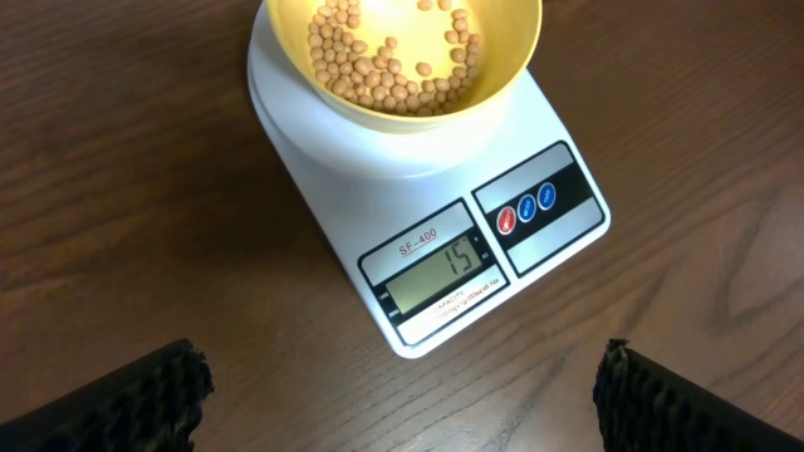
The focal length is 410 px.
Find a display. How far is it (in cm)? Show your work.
Pixel: (442, 269)
Opposite edges: (394, 299), (472, 250)
Size in pixels = sqrt((472 - 394)**2 + (299 - 250)**2) = 92 px
Actual size ~ 5.0 cm
Depth = focal length * actual size / size in pixels = 410 * 5.0 / 92 = 22.3 cm
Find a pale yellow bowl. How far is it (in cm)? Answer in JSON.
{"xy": [506, 20], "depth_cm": 19.8}
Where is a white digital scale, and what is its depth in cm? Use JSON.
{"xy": [450, 226], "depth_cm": 22.1}
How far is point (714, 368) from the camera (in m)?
0.251
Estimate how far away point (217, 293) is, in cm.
21.9
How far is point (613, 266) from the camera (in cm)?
25.4
